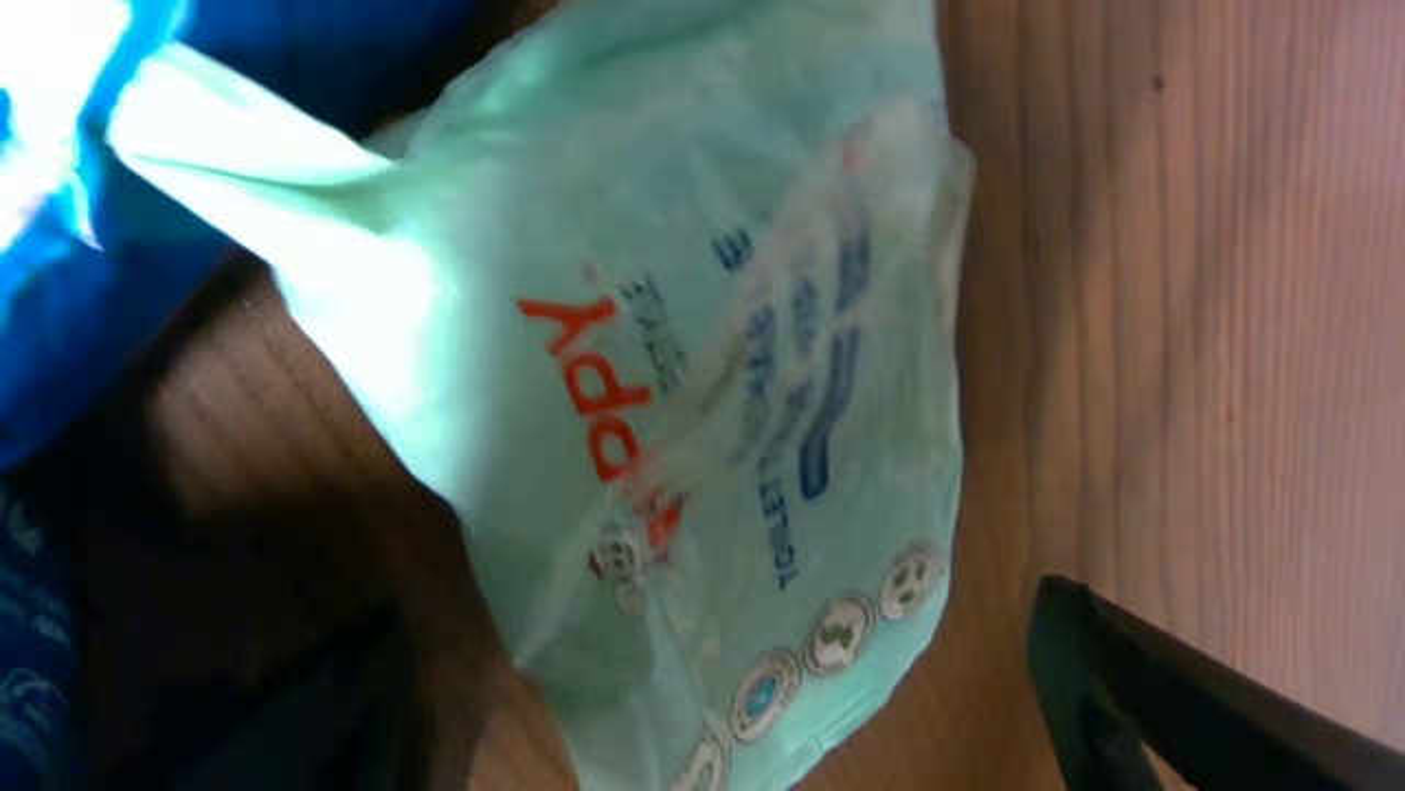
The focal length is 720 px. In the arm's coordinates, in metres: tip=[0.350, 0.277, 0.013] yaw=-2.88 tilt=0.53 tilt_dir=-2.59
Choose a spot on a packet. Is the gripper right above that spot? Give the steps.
Packet: at (617, 284)
Going straight down, the gripper lands at: (694, 654)
Offset right in the image: about -0.017 m
Offset up in the image: about 0.052 m
Image right, in the arm's axes = (cos(yaw), sin(yaw)) = (cos(-2.88), sin(-2.88)) = (-0.966, -0.259)
Image up, in the arm's axes = (-sin(yaw), cos(yaw)) = (0.259, -0.966)
Move = offset right * image right + offset up * image up = -0.017 * (-0.966, -0.259) + 0.052 * (0.259, -0.966) = (0.030, -0.046) m
Goal = tip + move = (0.350, 0.277) + (0.030, -0.046) = (0.380, 0.231) m
Length of the move = sqrt(0.030^2 + (-0.046)^2) = 0.055 m
Lined up (within 0.02 m)? 0.055 >= 0.02, so no
